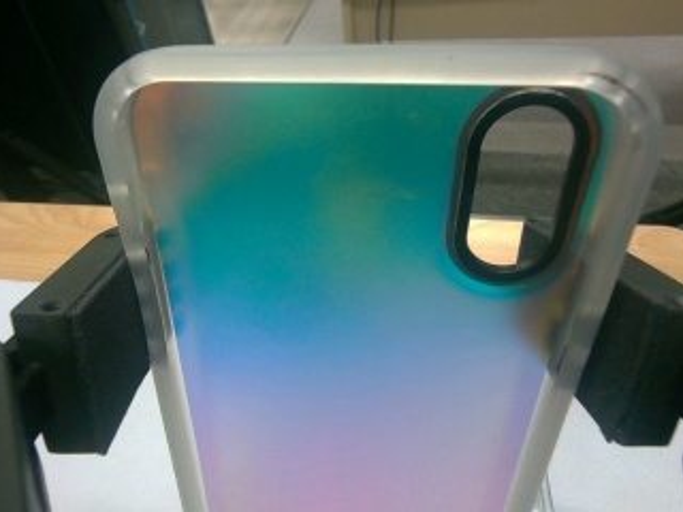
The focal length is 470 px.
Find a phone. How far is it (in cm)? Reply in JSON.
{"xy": [368, 357], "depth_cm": 8.9}
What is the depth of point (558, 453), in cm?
21.2
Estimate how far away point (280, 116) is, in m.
0.07
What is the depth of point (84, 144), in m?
1.33
